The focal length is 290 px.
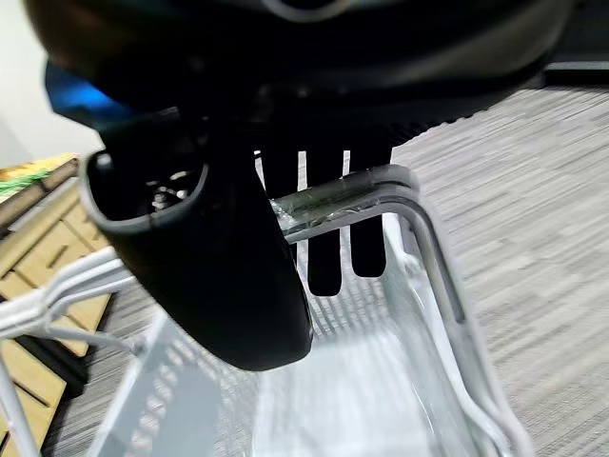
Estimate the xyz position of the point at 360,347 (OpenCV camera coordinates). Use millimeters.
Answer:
(86, 167, 435)

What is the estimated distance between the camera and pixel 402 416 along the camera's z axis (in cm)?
35.2

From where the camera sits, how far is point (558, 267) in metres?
0.84

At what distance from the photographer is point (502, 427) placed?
131 millimetres

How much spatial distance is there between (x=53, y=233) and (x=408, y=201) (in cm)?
160.9

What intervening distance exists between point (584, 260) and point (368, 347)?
0.82m

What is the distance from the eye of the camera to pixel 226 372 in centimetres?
37.6

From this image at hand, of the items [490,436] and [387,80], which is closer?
[387,80]

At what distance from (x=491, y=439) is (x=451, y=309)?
0.07 meters

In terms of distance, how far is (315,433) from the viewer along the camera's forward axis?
14.40 inches

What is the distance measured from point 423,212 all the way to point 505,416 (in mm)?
112

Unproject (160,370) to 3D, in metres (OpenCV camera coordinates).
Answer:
(-0.145, 0.135, 0.292)

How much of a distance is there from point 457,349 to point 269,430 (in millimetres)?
343

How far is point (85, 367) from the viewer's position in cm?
110.4

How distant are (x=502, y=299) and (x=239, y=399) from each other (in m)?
0.79

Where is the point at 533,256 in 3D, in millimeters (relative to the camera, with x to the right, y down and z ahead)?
(723, 60, 906)

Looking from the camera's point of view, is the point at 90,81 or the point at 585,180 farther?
the point at 585,180

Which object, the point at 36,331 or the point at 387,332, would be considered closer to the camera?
the point at 36,331

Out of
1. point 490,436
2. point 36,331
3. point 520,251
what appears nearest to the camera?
point 490,436

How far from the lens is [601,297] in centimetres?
72.1

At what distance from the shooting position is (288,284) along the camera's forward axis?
0.212 ft

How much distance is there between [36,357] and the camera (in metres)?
0.94

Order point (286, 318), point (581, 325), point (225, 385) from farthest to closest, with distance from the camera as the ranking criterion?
point (581, 325)
point (225, 385)
point (286, 318)
